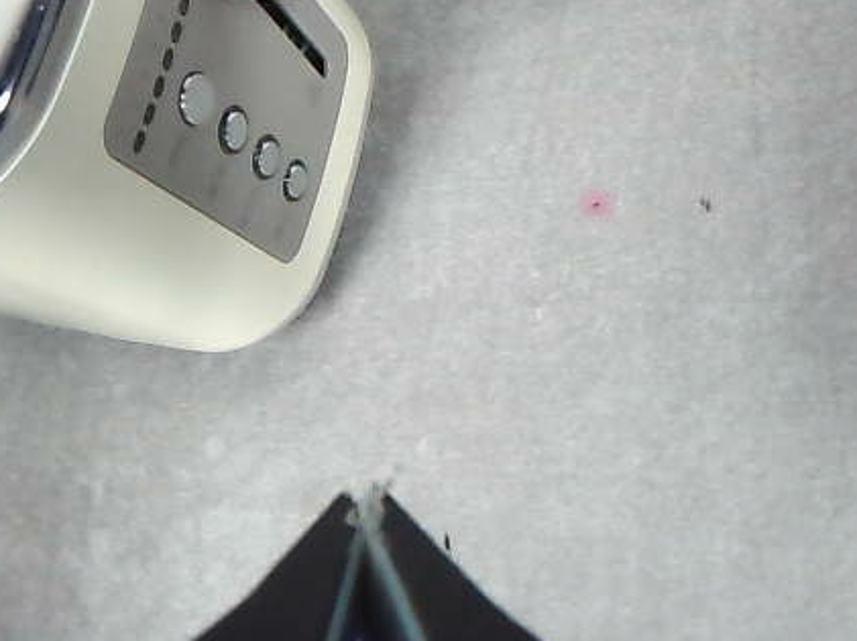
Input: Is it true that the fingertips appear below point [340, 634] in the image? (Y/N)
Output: N.
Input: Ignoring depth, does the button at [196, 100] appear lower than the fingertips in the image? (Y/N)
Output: N.
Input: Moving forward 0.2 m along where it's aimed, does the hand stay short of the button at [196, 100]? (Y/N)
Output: N
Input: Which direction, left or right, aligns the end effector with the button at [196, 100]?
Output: Should be left.
